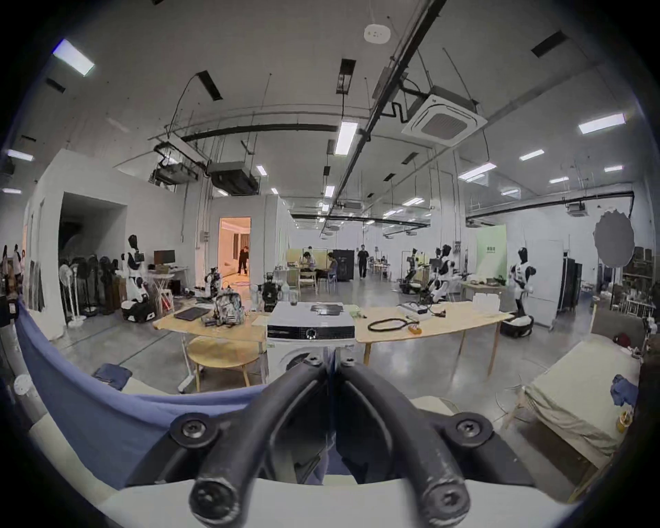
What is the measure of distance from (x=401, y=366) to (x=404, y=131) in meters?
3.408

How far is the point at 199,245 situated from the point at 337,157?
6.041 metres

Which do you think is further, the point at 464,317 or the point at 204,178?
the point at 204,178

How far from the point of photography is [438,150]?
17.490 feet

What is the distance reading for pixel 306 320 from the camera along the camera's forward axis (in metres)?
1.276

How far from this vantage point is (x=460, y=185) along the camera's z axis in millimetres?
5484

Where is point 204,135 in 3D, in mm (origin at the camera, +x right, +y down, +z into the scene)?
(-2533, -2600, 2852)

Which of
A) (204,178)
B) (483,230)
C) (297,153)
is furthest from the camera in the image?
(297,153)

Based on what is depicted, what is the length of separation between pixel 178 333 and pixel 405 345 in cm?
357.4

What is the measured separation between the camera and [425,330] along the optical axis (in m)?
1.351

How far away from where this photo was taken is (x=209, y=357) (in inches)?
51.82

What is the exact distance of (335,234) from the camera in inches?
334.51

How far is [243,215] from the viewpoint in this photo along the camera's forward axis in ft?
18.860

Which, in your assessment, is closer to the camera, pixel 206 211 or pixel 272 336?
pixel 272 336

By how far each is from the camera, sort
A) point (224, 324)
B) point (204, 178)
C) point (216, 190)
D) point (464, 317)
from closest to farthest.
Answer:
point (224, 324) → point (464, 317) → point (204, 178) → point (216, 190)

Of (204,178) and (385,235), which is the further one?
(385,235)

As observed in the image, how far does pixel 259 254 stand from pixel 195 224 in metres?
2.248

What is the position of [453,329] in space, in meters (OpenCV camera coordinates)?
(0.997, 0.525, 1.326)

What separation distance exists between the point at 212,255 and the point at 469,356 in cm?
693.4

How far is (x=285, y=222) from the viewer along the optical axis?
7355 mm

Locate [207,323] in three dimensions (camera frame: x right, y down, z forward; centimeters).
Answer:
(-94.0, 46.0, 127.2)

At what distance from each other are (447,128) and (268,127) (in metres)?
3.121

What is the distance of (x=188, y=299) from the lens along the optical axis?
4.062 m
